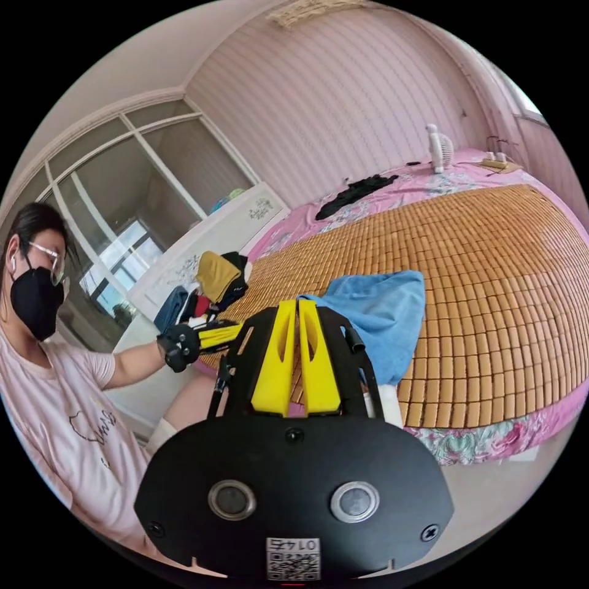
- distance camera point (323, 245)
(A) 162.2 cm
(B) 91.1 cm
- B
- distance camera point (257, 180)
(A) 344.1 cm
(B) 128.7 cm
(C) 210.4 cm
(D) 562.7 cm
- C
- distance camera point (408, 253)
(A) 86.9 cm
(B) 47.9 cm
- B
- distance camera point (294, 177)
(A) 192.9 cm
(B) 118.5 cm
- A
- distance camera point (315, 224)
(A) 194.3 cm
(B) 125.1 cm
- B
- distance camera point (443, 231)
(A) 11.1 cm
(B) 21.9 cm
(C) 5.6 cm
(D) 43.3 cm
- D
